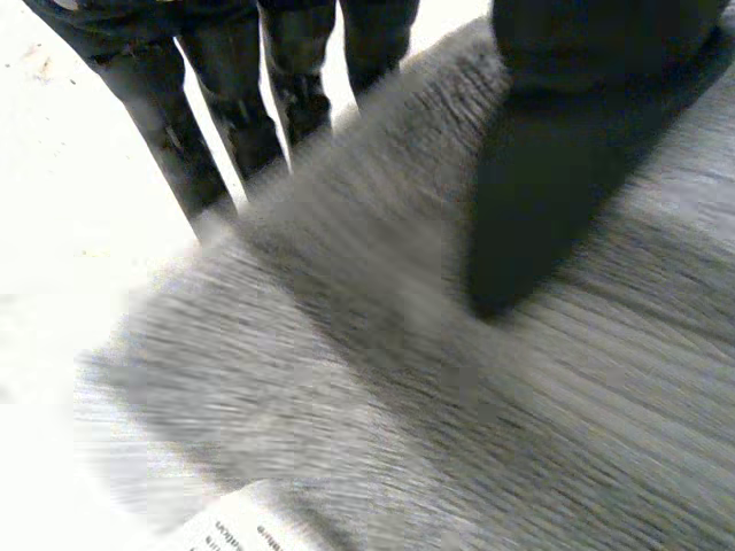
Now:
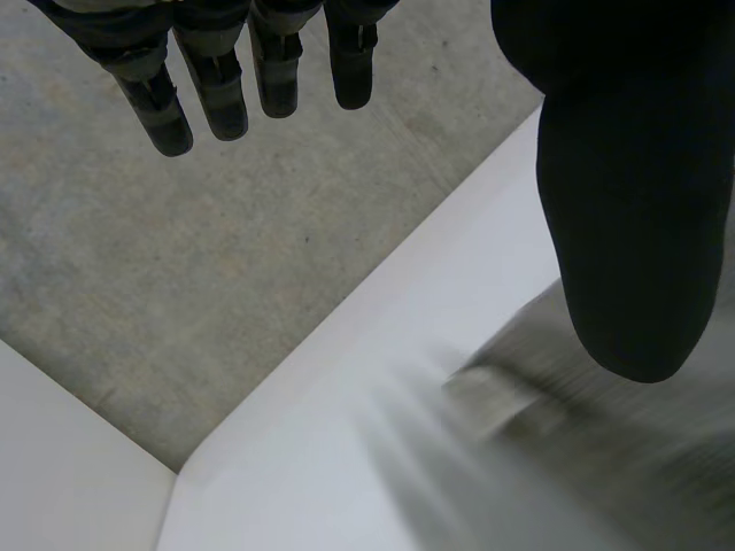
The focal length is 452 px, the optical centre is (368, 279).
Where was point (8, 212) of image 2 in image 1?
out of view
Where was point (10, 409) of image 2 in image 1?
out of view
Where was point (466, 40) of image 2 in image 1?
out of view
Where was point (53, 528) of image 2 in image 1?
out of view
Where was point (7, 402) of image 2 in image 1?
out of view
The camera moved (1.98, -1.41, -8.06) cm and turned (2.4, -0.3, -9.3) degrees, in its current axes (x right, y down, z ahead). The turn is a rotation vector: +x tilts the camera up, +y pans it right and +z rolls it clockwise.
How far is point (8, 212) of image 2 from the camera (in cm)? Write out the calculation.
In image 1: out of view, so can't triangulate
Depth by eye ≈ 54.7 cm
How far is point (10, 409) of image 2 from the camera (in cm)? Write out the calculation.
In image 1: out of view, so can't triangulate
Depth by eye ≈ 47.2 cm
